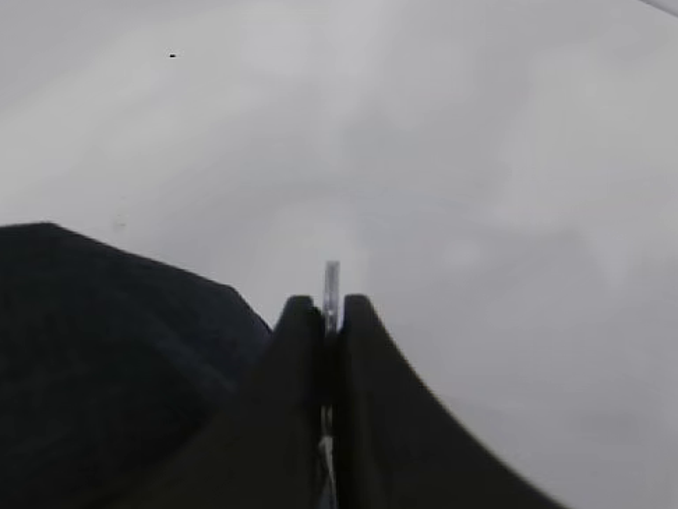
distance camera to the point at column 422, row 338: 305 mm
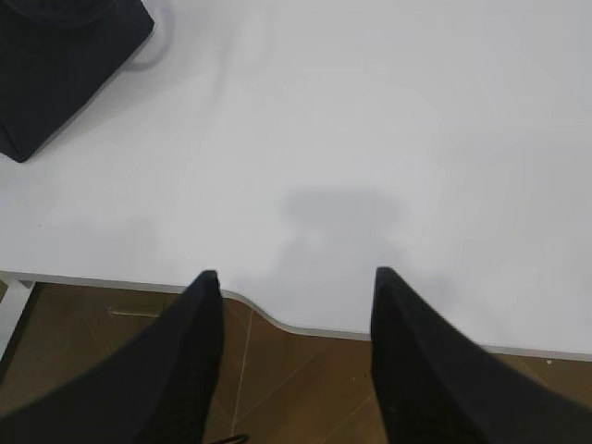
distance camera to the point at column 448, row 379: 72 mm
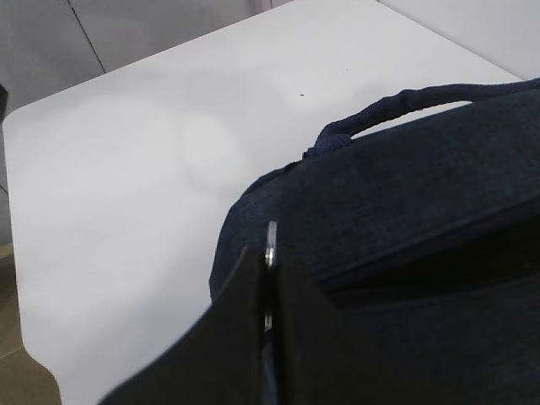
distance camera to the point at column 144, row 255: 430 mm
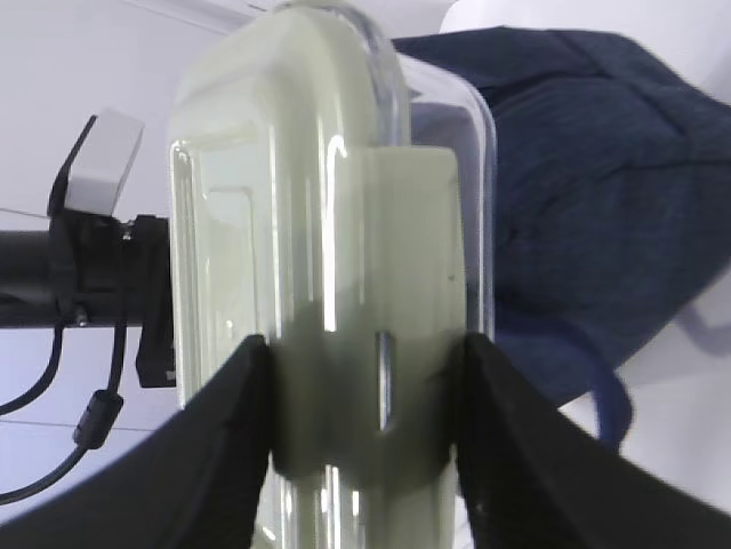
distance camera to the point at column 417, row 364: 97 mm
